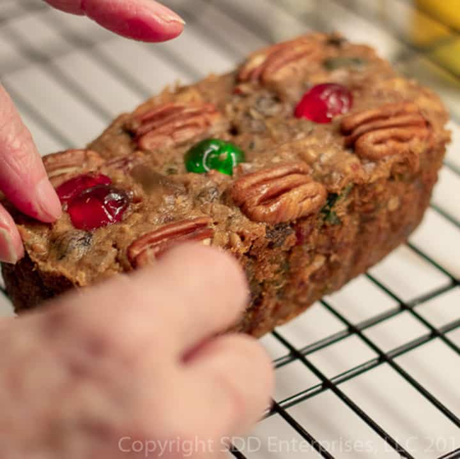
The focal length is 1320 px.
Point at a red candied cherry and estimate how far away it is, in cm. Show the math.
Pixel: (98, 207)
Edge pixels: (70, 216), (128, 197)
Size in pixels = √((128 - 70)² + (216 - 197)²) = 61 px
Actual size ≈ 1.8 cm
Depth = focal length × actual size / size in pixels = 1320 × 1.8 / 61 = 39.0 cm
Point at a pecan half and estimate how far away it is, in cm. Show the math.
Pixel: (278, 194)
Edge pixels: (231, 196), (326, 191)
Size in pixels = √((326 - 231)² + (196 - 191)²) = 95 px
Actual size ≈ 2.8 cm
Depth = focal length × actual size / size in pixels = 1320 × 2.8 / 95 = 38.9 cm
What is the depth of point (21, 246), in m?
0.38
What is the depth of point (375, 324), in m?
0.44
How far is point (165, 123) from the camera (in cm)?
42.3
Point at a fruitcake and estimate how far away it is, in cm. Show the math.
Pixel: (248, 180)
Edge pixels: (2, 266), (446, 119)
Size in pixels = √((446 - 2)² + (266 - 119)²) = 468 px
Actual size ≈ 14.7 cm
Depth = focal length × actual size / size in pixels = 1320 × 14.7 / 468 = 41.5 cm
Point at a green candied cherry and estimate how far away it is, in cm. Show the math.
Pixel: (213, 157)
Edge pixels: (184, 158), (244, 154)
Size in pixels = √((244 - 184)² + (158 - 154)²) = 60 px
Actual size ≈ 1.9 cm
Depth = focal length × actual size / size in pixels = 1320 × 1.9 / 60 = 41.8 cm
